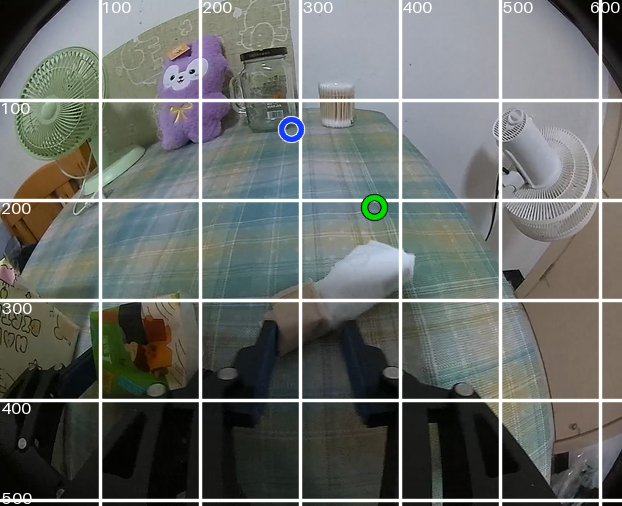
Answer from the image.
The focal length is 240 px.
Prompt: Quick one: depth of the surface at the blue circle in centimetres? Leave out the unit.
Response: 33.2

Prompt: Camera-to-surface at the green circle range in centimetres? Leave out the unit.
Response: 19.1

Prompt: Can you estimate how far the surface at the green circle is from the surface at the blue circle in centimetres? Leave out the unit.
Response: 23.4

